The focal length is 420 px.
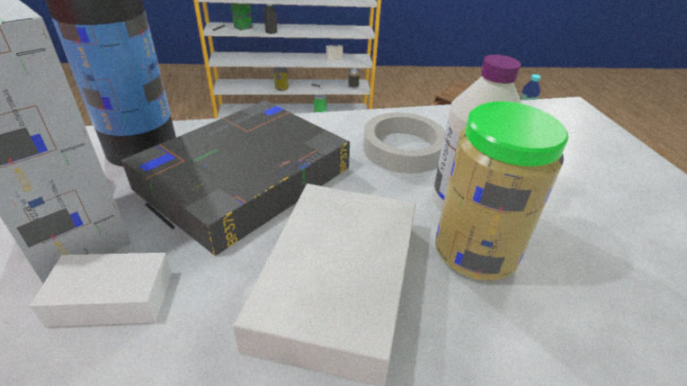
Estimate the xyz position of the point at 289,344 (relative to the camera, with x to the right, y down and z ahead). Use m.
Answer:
(-0.034, 0.099, 0.278)

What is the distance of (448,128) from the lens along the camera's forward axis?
0.384 m

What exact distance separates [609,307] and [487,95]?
20.3cm

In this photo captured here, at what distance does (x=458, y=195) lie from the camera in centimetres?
32.3

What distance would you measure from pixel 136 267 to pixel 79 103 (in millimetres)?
2631

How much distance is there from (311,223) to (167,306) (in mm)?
127

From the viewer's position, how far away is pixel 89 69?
15.67 inches

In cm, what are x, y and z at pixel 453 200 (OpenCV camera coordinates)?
(8.8, 0.6, 33.0)

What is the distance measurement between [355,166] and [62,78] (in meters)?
0.284

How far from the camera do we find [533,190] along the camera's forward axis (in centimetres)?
29.0

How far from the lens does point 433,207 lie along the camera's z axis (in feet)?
1.414

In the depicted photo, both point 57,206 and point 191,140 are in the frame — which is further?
point 191,140

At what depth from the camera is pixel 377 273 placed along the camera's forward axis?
317 millimetres

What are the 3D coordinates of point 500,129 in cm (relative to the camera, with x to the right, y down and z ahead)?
(11.1, -4.5, 29.0)

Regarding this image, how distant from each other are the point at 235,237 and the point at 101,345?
0.125 meters

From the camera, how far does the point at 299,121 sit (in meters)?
0.484

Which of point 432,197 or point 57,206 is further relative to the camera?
point 432,197

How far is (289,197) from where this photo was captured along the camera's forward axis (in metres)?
0.416

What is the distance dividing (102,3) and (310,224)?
0.258 meters

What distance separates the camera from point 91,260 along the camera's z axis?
33.3 cm
